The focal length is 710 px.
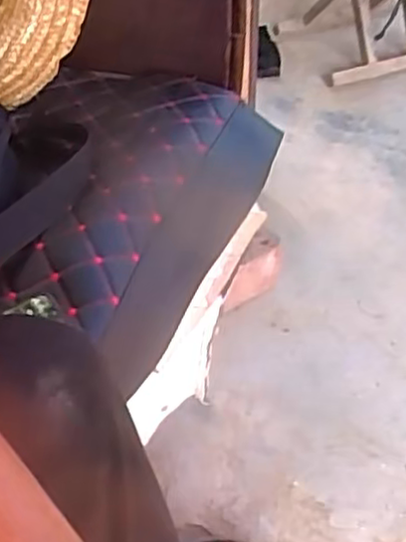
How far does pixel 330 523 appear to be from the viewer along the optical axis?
2.797 ft

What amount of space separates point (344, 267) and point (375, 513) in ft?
1.378

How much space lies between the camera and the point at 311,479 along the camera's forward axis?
89.5 centimetres

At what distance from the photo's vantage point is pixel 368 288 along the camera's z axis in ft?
3.726

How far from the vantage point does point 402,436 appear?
94.9cm

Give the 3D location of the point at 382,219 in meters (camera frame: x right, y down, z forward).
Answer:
(0.298, -0.084, 1.245)

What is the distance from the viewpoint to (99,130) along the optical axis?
2.638ft

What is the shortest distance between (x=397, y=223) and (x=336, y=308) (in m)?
0.226

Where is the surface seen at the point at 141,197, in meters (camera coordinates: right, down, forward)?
(-0.063, -0.074, 0.719)

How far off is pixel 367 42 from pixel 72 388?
137.3 cm

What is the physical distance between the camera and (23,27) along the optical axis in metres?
0.767

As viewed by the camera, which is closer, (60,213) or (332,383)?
(60,213)

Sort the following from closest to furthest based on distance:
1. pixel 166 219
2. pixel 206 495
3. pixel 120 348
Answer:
pixel 120 348 < pixel 166 219 < pixel 206 495

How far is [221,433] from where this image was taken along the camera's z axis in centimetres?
92.9

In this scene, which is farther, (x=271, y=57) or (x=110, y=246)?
(x=271, y=57)

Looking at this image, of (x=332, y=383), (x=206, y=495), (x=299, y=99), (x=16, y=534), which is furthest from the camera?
(x=299, y=99)

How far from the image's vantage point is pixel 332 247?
3.910 feet

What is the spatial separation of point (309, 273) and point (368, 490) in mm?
374

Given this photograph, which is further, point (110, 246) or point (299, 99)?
point (299, 99)

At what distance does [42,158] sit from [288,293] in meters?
0.486

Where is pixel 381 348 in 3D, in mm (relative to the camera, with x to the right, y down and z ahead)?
(254, 114, 1051)

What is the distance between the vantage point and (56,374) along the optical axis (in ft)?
1.169

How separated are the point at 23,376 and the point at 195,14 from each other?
2.050ft
